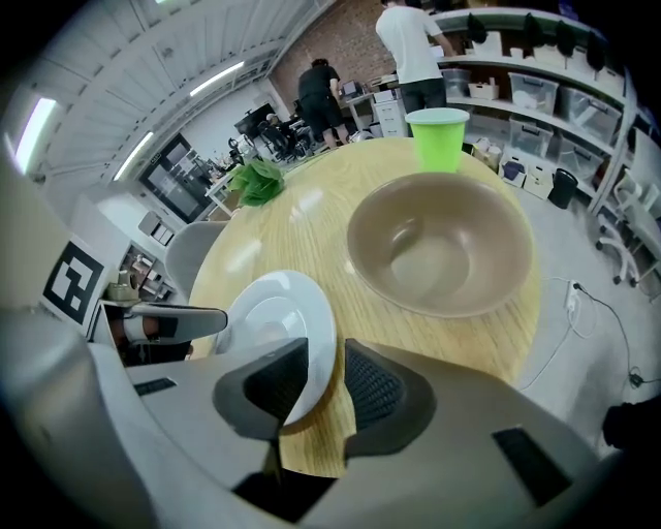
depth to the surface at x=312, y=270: 16.5 centimeters
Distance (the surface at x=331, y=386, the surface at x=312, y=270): 11.0 centimeters
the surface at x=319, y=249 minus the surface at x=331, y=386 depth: 8.4 centimeters
